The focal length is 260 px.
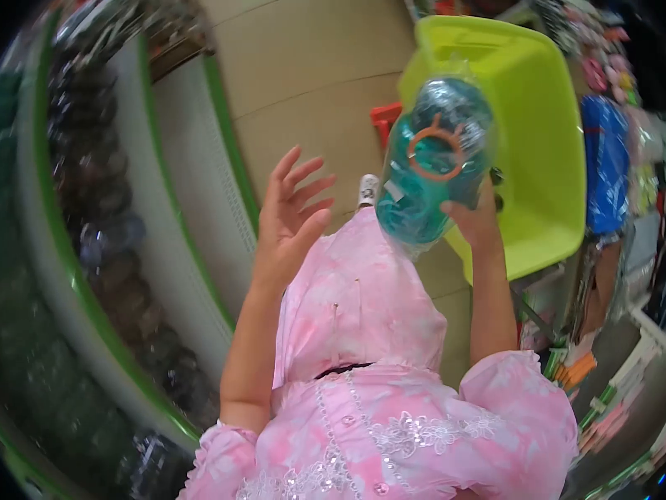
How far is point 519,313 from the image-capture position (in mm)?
858

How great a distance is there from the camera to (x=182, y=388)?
0.70 metres

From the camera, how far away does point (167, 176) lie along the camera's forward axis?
99.4 centimetres

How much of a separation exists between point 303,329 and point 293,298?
13.1 cm

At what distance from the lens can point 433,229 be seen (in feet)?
0.94

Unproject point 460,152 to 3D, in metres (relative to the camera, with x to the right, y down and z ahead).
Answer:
(0.100, -0.078, 0.173)

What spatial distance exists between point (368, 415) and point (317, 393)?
63mm

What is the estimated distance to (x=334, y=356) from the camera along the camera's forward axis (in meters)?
0.35

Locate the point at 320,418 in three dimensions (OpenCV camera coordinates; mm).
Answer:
(-12, 145, 185)

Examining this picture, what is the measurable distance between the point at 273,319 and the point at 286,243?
0.12 m

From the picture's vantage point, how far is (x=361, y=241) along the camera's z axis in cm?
69.9

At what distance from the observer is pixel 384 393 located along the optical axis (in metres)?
0.20

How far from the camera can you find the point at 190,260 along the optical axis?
27.32 inches

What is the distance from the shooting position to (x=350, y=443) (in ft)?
0.49

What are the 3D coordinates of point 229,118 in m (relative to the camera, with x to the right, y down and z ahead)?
(-0.471, -0.602, 0.983)
